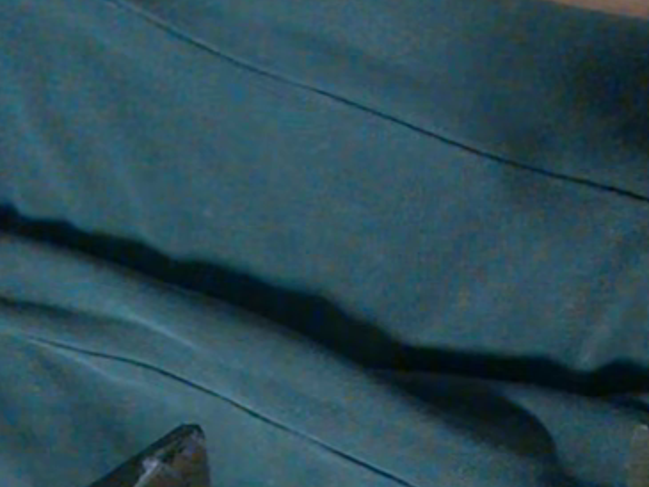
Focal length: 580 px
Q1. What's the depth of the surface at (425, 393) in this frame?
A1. Estimated at 0.185 m.

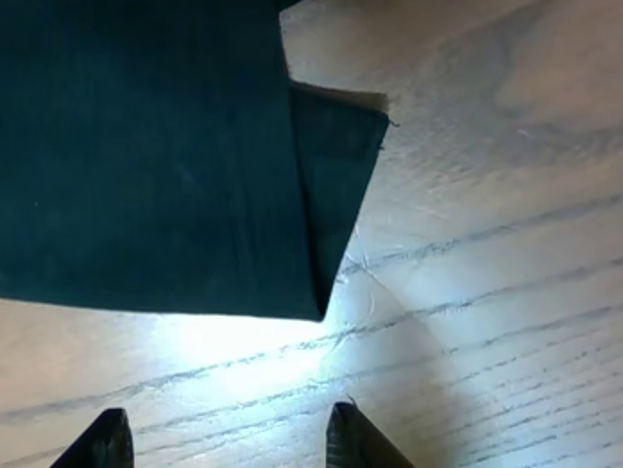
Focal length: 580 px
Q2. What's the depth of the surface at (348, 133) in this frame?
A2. Estimated at 0.152 m.

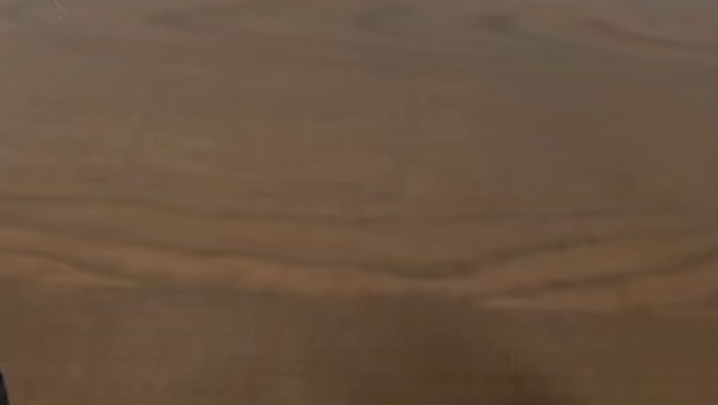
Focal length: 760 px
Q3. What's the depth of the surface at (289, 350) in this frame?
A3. Estimated at 0.295 m.

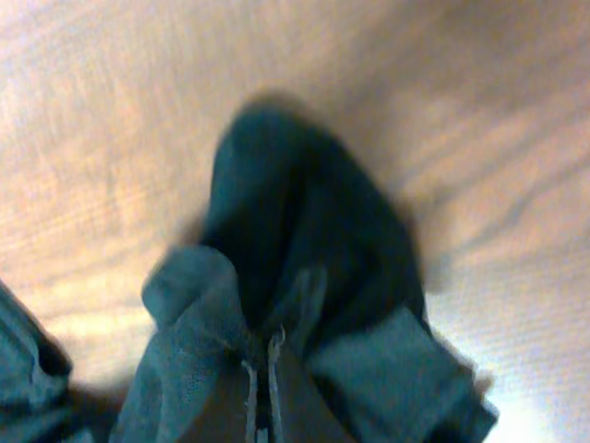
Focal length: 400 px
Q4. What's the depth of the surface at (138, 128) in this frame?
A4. Estimated at 0.238 m.

